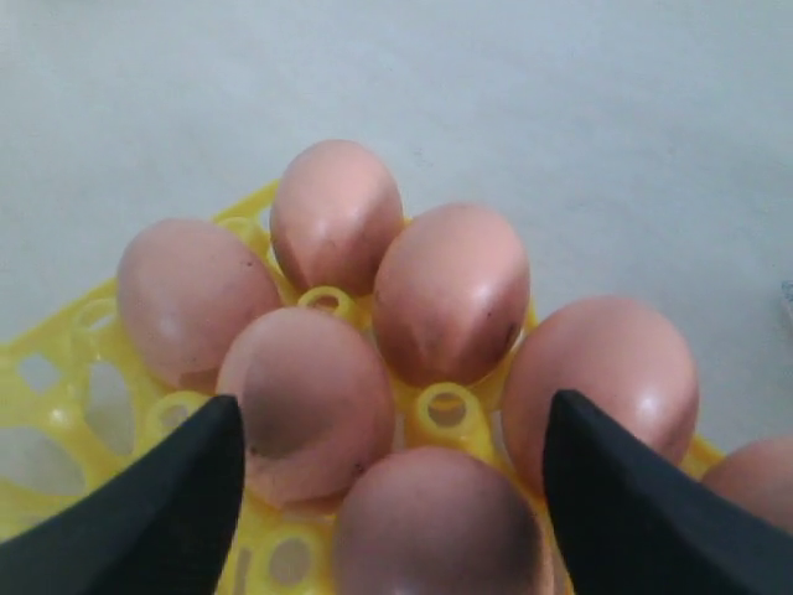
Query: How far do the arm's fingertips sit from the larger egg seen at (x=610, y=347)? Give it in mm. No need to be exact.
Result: 50 mm
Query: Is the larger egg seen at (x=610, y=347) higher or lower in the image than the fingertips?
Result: higher
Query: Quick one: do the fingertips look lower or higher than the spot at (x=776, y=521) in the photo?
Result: higher
